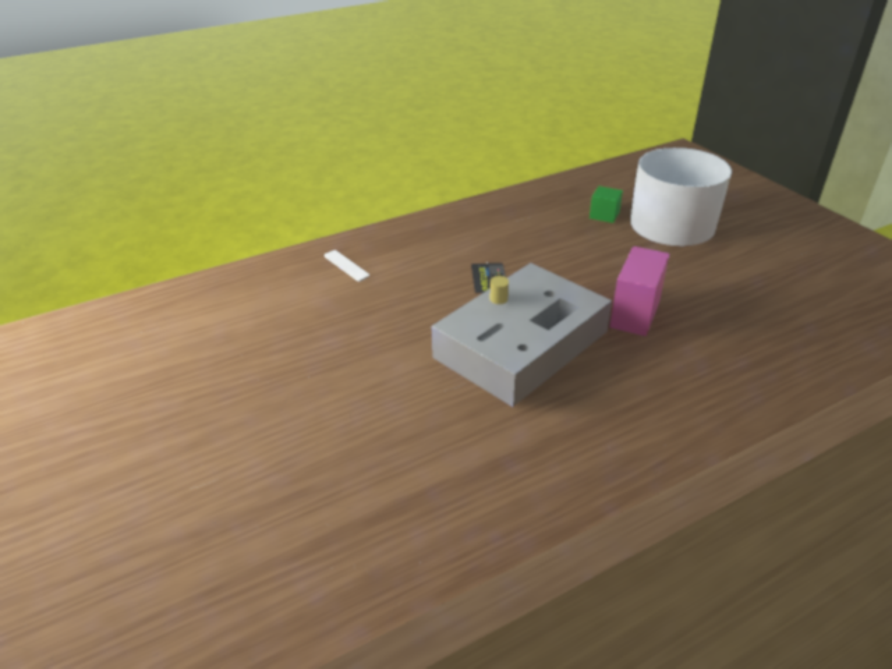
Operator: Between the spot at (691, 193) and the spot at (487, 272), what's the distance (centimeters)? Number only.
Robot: 35.9
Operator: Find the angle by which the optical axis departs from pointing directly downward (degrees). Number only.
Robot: 52
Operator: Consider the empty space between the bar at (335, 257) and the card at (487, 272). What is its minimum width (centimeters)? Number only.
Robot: 16.8
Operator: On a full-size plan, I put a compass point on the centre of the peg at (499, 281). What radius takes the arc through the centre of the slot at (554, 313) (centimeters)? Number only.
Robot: 8.3
